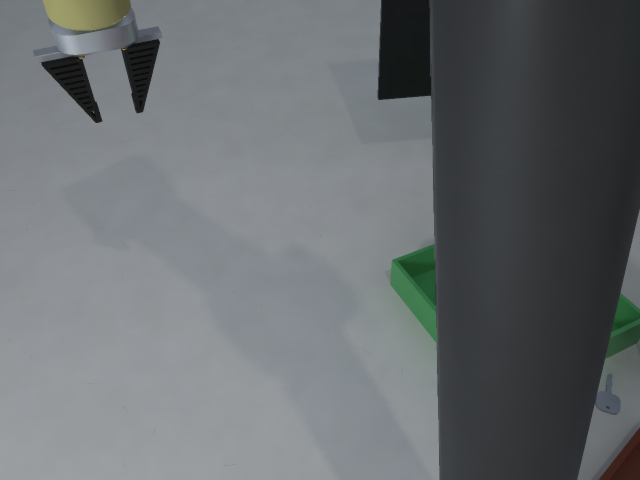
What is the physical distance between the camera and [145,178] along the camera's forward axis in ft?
3.33

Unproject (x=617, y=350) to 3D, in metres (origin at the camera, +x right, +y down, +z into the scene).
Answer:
(0.364, 0.135, 0.707)

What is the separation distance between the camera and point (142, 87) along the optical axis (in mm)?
516

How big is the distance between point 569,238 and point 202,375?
592mm

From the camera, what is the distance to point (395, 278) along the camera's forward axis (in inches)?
30.95

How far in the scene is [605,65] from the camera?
155 mm

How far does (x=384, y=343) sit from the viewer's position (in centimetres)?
73.6

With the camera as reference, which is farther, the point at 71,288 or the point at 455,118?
the point at 71,288

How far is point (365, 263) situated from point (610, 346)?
332 millimetres

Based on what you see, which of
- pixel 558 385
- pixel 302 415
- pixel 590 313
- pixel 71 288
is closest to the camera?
pixel 590 313

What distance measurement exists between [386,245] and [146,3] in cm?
118.0

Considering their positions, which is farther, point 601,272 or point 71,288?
point 71,288

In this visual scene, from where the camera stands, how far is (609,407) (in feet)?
2.15

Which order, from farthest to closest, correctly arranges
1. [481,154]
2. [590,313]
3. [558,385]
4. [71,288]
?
[71,288] > [558,385] > [590,313] > [481,154]

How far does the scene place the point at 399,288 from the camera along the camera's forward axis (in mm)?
785

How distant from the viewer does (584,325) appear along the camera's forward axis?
21.4 cm

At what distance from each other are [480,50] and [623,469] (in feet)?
1.95

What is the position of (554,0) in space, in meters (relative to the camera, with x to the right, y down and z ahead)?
(0.060, -0.061, 0.147)

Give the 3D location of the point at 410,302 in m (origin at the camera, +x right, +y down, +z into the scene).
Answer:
(0.120, 0.083, 0.766)

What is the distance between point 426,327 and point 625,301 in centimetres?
24.4

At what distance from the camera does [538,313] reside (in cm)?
20.9

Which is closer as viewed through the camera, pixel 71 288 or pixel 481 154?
pixel 481 154

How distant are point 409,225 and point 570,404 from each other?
66.6 centimetres
